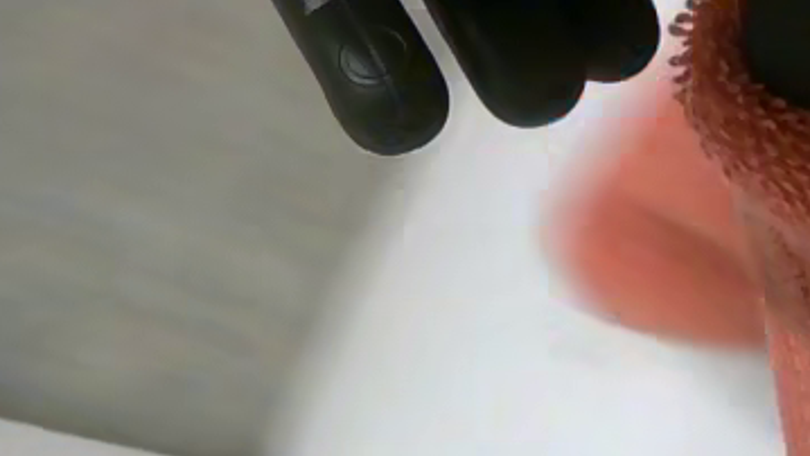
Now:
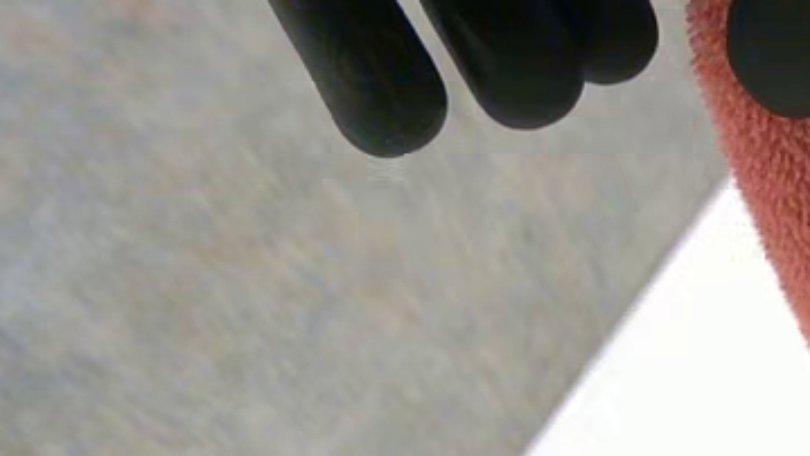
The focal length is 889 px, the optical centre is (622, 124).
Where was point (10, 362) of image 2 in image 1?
out of view
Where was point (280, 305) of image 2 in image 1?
[85, 78]
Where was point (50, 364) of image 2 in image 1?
out of view
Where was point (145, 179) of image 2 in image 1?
out of view
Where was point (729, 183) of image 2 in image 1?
out of view
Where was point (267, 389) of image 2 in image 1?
[97, 167]
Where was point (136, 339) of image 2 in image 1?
out of view
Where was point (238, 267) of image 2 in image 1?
[21, 44]
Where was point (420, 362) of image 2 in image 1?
[260, 112]
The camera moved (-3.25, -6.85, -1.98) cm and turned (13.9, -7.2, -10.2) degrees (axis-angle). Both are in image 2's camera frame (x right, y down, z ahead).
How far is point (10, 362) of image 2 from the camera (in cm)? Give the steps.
Same point in image 1: out of view, so can't triangulate
Depth by eye ≈ 55.8 cm
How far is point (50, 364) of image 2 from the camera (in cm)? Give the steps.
Same point in image 1: out of view, so can't triangulate
Depth by eye ≈ 56.5 cm
